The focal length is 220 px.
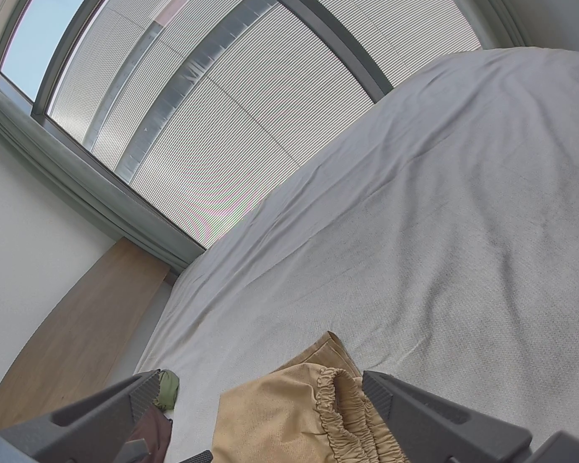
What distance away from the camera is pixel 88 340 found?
2.100 feet

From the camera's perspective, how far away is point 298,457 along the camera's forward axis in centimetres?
13.9

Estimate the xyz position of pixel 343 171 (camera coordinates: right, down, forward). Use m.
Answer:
(0.157, -0.175, 0.628)

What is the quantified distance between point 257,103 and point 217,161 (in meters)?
0.377

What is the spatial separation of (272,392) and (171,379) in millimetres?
392

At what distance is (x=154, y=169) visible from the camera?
1139mm

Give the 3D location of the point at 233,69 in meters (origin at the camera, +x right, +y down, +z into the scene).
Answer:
(-0.257, -0.837, 0.968)

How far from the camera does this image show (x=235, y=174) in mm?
1205

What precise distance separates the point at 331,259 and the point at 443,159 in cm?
27.2

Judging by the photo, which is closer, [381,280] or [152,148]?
[381,280]

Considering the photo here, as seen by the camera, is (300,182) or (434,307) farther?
(300,182)

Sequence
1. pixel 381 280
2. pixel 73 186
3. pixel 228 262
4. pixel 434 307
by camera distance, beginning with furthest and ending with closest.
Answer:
pixel 73 186, pixel 228 262, pixel 381 280, pixel 434 307

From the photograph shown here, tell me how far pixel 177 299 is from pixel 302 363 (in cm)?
93.9

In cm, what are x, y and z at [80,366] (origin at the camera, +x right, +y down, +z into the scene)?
(-87.1, 54.1, 53.9)

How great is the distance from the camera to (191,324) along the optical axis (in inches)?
23.46

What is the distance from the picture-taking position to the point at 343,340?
245 mm

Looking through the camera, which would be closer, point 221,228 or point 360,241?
point 360,241

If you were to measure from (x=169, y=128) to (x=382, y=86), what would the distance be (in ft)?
3.654

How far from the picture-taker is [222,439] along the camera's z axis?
0.190 metres

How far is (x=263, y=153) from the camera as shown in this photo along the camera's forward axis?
117.2cm

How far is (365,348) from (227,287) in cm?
47.6

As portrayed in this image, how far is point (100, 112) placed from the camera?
0.952 m

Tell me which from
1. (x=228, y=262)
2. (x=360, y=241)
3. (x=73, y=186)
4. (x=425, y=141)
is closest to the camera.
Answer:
(x=360, y=241)
